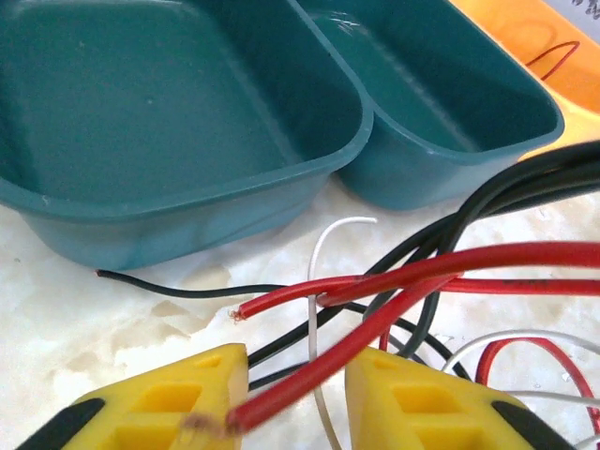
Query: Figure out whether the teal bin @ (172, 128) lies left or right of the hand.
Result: Left
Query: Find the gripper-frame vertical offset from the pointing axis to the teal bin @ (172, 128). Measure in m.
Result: 0.029 metres up
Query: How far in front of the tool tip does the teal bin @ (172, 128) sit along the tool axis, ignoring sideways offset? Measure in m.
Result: 0.151 metres
